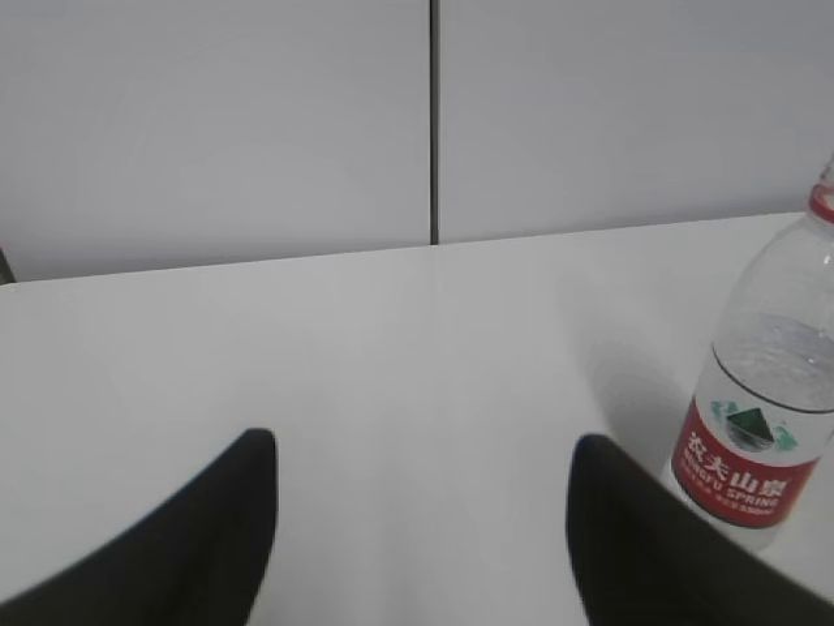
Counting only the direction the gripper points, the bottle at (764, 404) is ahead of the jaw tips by 142 millimeters.
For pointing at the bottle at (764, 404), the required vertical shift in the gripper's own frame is down.
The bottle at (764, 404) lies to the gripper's right.
